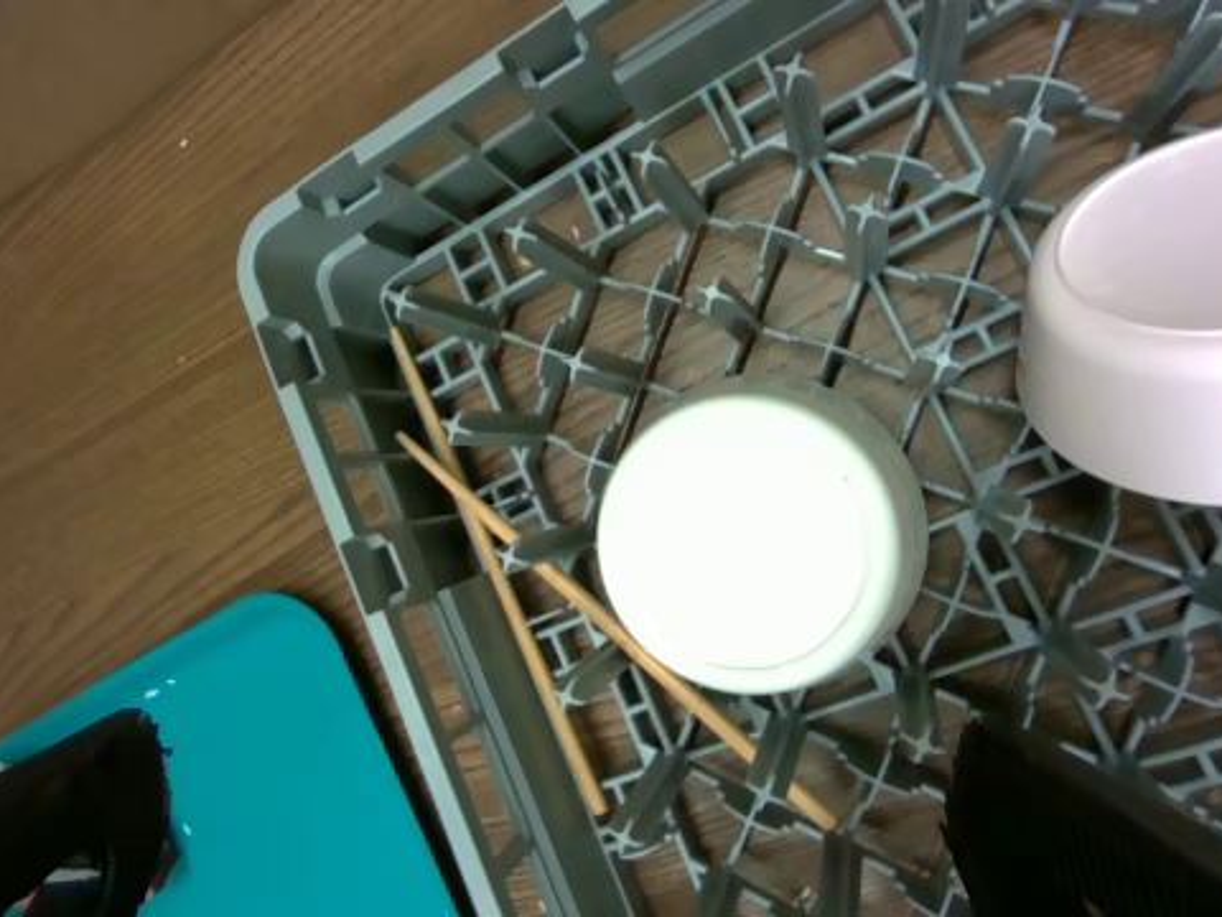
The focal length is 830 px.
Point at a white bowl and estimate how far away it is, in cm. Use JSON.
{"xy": [1200, 327], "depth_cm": 20.7}
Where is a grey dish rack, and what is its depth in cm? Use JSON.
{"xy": [724, 187], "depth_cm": 35.8}
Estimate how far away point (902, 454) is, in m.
0.294
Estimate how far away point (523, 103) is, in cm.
31.4
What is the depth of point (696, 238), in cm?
36.0
